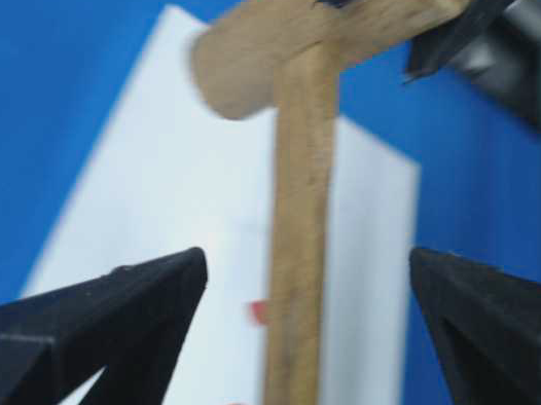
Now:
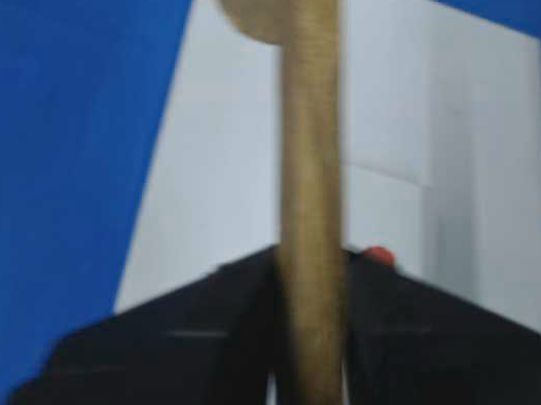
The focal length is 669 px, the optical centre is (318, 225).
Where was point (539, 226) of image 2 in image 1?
[396, 318]
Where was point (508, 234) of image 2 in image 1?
[370, 319]
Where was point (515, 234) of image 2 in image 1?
[376, 320]
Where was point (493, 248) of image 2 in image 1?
[356, 327]
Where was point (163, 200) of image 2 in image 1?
[91, 222]
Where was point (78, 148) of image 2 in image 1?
[26, 159]
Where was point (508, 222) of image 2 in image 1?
[372, 309]
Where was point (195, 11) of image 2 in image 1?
[153, 71]
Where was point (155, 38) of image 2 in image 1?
[114, 84]
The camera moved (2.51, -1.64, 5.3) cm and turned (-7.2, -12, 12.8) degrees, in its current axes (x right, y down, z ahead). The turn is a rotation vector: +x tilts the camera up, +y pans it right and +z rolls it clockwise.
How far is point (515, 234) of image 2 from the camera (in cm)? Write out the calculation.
Same point in image 1: (376, 320)
Lens distortion: small
With the camera's turn undone = (376, 320) rotated by (7.2, 12, -12.8) degrees = (531, 206)
Parallax in y = 206 - 234 = -28 px
Pixels from centre = 206 - 225 = -19 px
Depth = (focal length * move down - pixels from centre * move ahead) / parallax = (669 * (-1.64) - (-19) * 5.3) / (-28) = (-1097.16 - (-100.7)) / (-28) = -996.46 / (-28) = 35.6 cm
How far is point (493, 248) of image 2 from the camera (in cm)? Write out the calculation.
Same point in image 1: (356, 327)
Lens distortion: small
With the camera's turn undone = (356, 327) rotated by (7.2, 12, -12.8) degrees = (511, 218)
Parallax in y = 218 - 248 = -30 px
Pixels from centre = 218 - 225 = -7 px
Depth = (focal length * move down - pixels from centre * move ahead) / parallax = (669 * (-1.64) - (-7) * 5.3) / (-30) = (-1097.16 - (-37.1)) / (-30) = -1060.06 / (-30) = 35.3 cm
